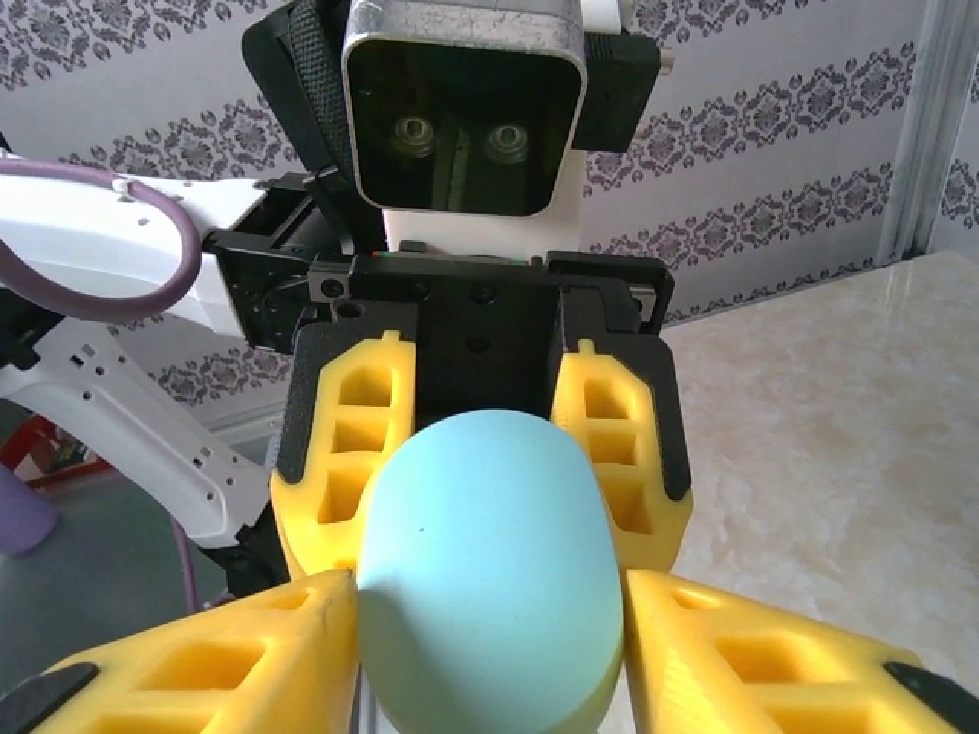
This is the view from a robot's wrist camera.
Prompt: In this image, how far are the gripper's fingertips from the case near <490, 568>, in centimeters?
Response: 0.8

